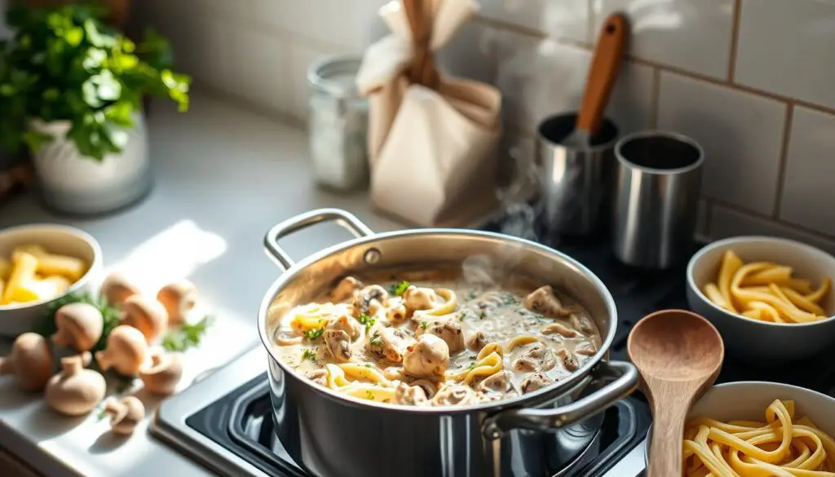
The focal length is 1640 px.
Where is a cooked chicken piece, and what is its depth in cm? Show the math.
Position in the image: (445, 334)
Edge pixels: (419, 326), (463, 341)
Size in the image = sqrt((463 - 419)^2 + (341 - 326)^2) = 46 px
Actual size: about 3.5 cm
Depth = focal length * actual size / size in the image = 1640 * 3.5 / 46 = 124.8 cm
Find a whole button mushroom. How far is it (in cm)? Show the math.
Position in the image: (75, 386)
Edge pixels: (61, 412), (90, 353)
Size in the image = sqrt((90 - 61)^2 + (412 - 353)^2) = 66 px
Actual size: about 5.1 cm
Depth = focal length * actual size / size in the image = 1640 * 5.1 / 66 = 126.7 cm
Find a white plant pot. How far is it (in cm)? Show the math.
Position in the image: (91, 174)
Edge pixels: (36, 172), (150, 173)
Size in the image = sqrt((150 - 36)^2 + (173 - 172)^2) = 114 px
Actual size: about 10.9 cm
Depth = focal length * actual size / size in the image = 1640 * 10.9 / 114 = 156.8 cm
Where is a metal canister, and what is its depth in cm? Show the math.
Position in the image: (656, 198)
Edge pixels: (647, 267), (664, 131)
Size in the image = sqrt((664 - 647)^2 + (267 - 131)^2) = 137 px
Actual size: about 11.5 cm
Depth = focal length * actual size / size in the image = 1640 * 11.5 / 137 = 137.7 cm
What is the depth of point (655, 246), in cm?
138.4
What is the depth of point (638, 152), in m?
1.414
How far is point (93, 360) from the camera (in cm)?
134.7
